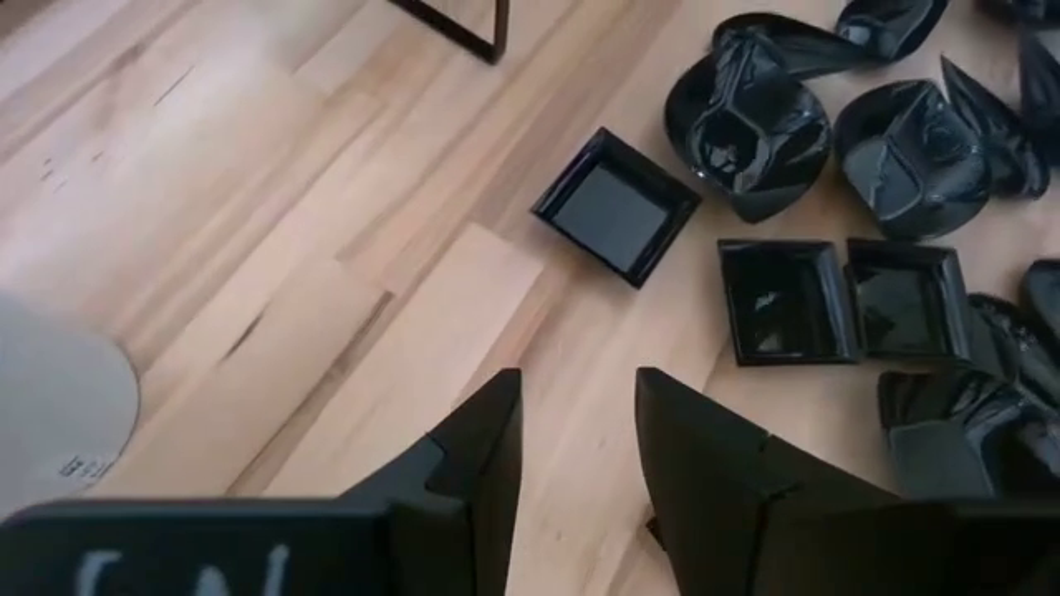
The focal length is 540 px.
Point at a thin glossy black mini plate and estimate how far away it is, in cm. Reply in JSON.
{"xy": [616, 204], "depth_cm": 26.3}
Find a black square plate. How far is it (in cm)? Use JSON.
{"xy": [785, 295], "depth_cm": 25.8}
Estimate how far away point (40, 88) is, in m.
0.249
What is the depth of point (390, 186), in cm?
25.8
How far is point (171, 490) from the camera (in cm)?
20.5
